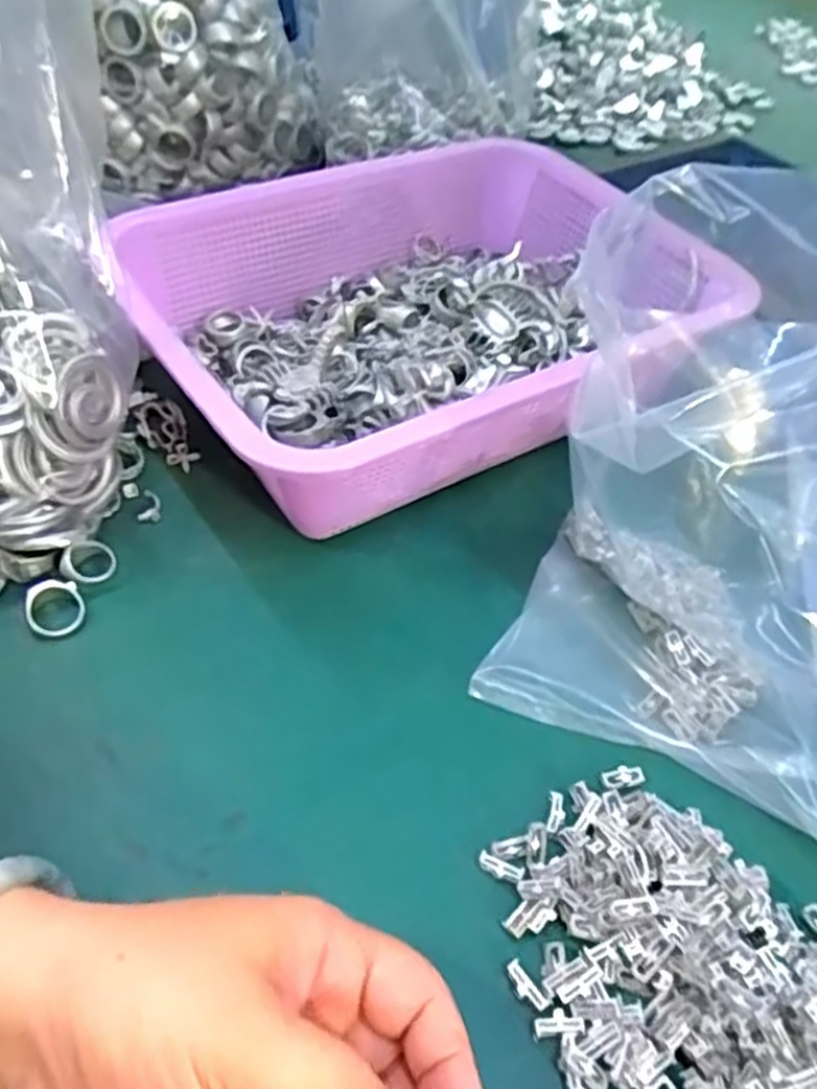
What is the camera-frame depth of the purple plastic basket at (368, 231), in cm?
45.6
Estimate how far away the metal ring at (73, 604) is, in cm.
35.3
